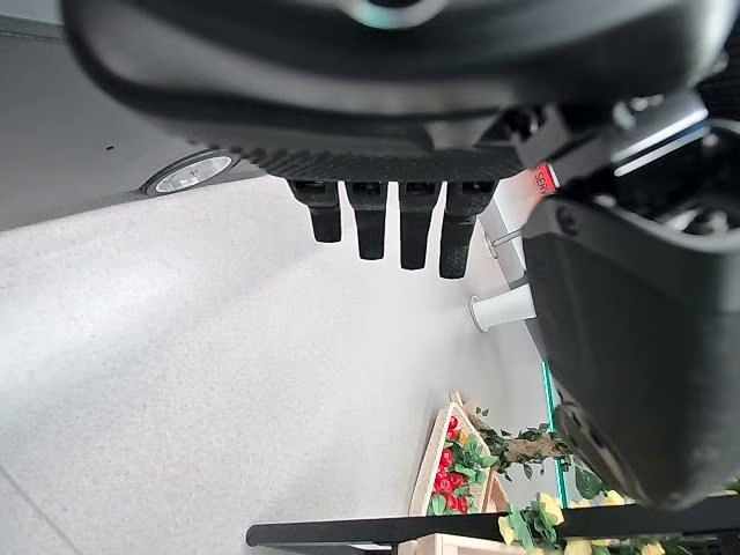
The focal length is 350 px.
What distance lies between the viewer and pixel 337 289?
1.042 m

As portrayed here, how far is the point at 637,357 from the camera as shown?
0.062m

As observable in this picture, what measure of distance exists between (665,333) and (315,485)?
82.1 centimetres

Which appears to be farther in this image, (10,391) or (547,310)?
(10,391)

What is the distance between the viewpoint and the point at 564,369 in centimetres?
8.1

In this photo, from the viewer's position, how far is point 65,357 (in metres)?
0.467

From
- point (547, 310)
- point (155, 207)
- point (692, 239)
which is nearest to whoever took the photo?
point (692, 239)

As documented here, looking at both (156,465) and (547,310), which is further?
(156,465)

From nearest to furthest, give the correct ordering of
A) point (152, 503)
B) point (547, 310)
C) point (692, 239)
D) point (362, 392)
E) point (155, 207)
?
point (692, 239), point (547, 310), point (152, 503), point (155, 207), point (362, 392)

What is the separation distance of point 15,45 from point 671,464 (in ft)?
1.255

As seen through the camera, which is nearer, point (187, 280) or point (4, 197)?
point (4, 197)

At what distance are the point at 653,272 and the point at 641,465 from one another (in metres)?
0.043

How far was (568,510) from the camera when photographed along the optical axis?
1.225 feet

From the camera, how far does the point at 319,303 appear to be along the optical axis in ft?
3.133

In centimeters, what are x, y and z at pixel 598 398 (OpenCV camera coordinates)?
(4.5, 2.3, 7.4)

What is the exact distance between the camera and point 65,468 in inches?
16.88

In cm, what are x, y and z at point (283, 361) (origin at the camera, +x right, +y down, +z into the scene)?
(-23.3, 16.2, 78.8)

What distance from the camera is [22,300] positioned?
0.448 m

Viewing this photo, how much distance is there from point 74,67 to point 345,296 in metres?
0.825

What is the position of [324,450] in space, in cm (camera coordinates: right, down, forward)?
(-14.3, 36.6, 79.7)

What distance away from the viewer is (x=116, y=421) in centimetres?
49.1

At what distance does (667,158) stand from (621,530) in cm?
43.0
